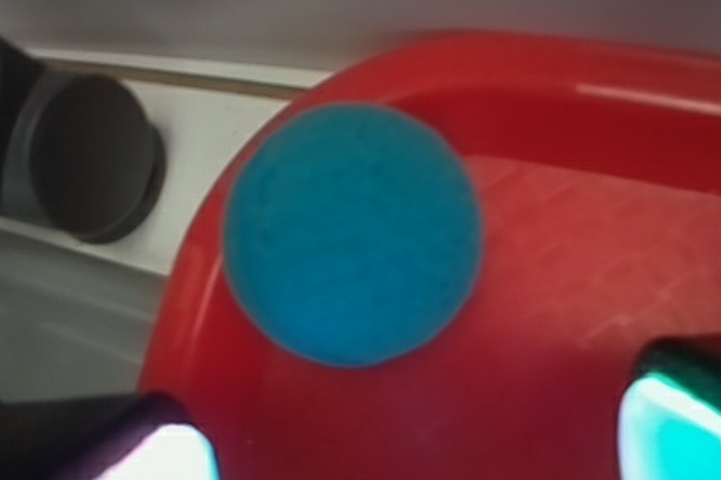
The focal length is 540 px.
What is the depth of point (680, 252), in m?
0.102
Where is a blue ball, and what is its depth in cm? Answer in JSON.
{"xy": [355, 237], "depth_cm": 8.5}
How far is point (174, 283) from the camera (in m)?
0.107
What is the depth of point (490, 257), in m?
0.108
